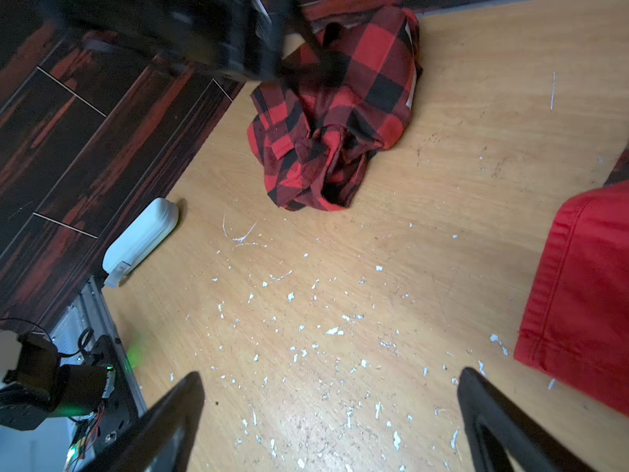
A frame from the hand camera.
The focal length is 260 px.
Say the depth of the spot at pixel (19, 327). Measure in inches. 23.2 inches
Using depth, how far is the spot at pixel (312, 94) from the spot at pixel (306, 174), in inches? 3.7 inches
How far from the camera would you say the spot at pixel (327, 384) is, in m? 0.265 metres
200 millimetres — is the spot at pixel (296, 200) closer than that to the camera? No
